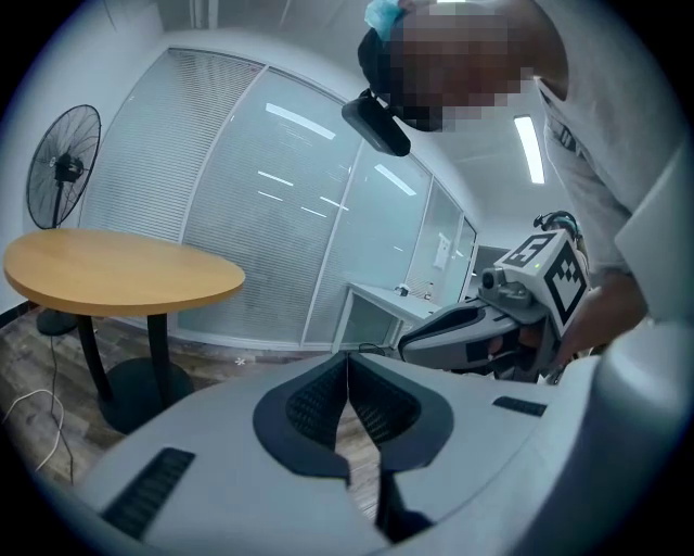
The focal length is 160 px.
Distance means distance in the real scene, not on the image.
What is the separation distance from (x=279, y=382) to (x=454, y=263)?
122.81 inches

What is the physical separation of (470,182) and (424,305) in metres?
2.691

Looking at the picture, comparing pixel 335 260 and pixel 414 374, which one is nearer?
pixel 414 374

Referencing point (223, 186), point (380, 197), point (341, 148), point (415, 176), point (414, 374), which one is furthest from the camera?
point (415, 176)

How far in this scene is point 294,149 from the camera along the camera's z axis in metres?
1.045

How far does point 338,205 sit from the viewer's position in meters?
1.332

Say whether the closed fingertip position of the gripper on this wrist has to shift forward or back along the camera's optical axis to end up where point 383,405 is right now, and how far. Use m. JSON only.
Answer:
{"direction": "back", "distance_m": 0.039}

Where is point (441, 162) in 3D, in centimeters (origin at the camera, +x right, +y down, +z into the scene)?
(136.8, -164.2, 189.8)

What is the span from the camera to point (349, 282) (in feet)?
5.071

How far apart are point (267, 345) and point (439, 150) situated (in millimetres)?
3197

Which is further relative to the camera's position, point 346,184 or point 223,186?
point 346,184

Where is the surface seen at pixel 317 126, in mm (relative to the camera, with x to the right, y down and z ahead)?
(-248, -1234, 1066)

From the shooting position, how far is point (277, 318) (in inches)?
50.91

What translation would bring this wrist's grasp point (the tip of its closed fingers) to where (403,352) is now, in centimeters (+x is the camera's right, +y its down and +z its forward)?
(4.5, 1.8, 3.0)

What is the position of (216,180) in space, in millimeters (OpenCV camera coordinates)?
(-894, -650, 850)

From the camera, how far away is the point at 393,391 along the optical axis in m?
0.068

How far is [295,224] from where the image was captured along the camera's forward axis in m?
1.202

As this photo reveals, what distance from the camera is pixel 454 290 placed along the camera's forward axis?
9.044 feet

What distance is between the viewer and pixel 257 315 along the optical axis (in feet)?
3.968

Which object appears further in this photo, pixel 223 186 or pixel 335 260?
pixel 335 260

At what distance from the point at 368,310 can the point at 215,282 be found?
1.495 m

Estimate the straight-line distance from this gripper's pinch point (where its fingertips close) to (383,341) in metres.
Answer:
2.119

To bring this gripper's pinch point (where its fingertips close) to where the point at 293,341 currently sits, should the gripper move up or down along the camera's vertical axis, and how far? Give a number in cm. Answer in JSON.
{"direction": "down", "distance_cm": 55.4}

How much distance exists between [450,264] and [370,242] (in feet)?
5.688

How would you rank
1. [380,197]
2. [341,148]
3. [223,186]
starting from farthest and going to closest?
[380,197], [341,148], [223,186]

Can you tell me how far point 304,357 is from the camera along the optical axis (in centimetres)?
134.9

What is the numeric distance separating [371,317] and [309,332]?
711 mm
